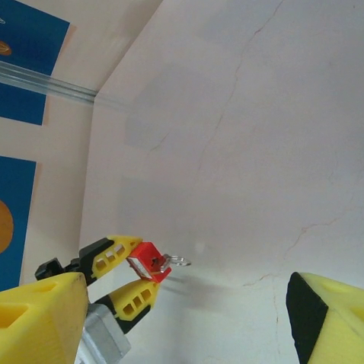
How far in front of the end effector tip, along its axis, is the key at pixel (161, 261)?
16 cm along the approach axis.

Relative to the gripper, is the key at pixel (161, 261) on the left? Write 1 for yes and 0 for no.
1

